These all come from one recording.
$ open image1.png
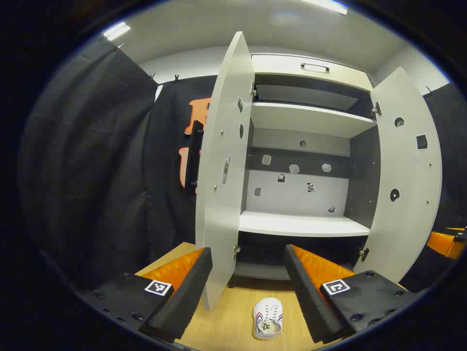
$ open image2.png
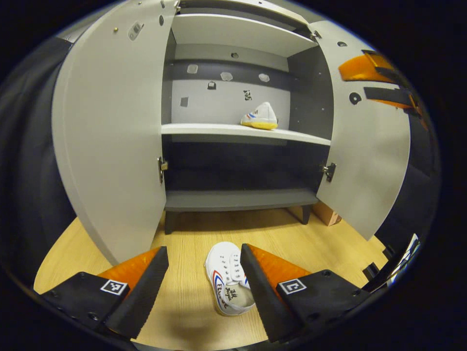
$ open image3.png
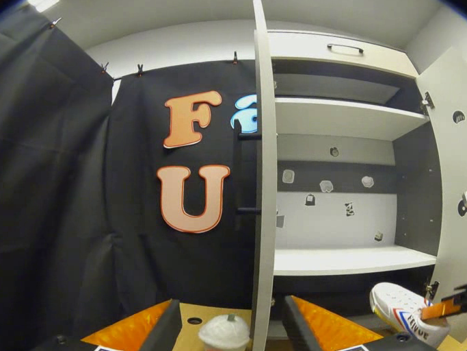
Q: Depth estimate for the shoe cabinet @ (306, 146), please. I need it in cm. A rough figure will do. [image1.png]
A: 70
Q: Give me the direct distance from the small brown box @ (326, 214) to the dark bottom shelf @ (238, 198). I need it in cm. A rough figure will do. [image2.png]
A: 38
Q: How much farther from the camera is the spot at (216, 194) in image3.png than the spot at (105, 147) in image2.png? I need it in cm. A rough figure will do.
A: 79
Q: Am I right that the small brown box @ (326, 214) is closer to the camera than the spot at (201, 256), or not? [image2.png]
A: no
